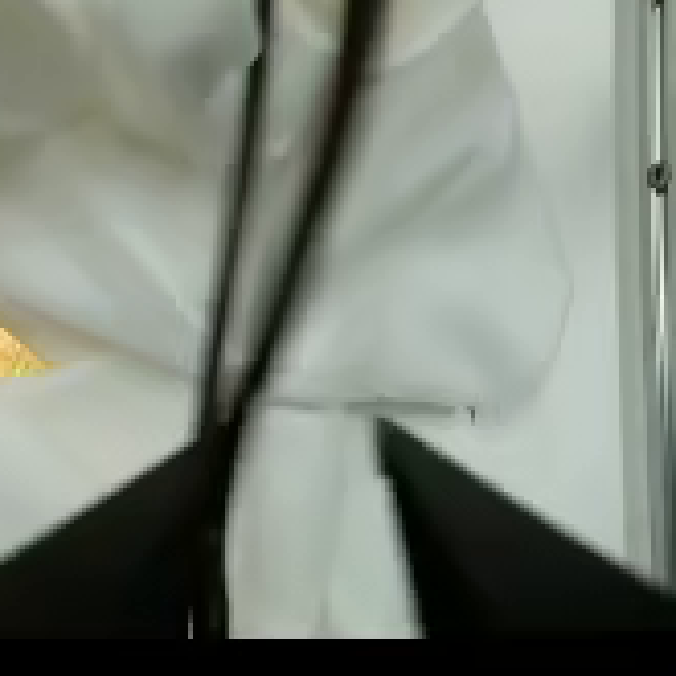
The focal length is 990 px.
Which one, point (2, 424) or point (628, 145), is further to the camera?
point (628, 145)

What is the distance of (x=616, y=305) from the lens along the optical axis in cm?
34.7

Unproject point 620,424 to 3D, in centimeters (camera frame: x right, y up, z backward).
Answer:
(9.6, -2.9, -34.3)

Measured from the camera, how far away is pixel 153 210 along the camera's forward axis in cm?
26.2

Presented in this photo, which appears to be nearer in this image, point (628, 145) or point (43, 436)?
point (43, 436)

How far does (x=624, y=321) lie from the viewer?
1.140ft

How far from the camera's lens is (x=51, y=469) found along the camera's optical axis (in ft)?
0.820

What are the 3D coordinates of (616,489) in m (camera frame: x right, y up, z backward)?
(0.094, -0.051, -0.340)

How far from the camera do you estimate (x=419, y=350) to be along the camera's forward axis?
28.8cm

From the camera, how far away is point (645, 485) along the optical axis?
346mm

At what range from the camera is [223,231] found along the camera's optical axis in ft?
0.880

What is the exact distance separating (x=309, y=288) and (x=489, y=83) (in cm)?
7.7

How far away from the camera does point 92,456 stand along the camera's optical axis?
0.837ft

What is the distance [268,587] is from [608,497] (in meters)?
0.129

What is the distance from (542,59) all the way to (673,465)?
14.6 cm

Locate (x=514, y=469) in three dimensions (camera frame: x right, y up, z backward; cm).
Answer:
(5.6, -4.2, -32.2)

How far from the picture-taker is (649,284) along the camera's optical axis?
0.350 metres

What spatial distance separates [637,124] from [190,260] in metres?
0.182

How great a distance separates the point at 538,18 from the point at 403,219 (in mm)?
112

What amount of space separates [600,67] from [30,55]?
20.3 centimetres
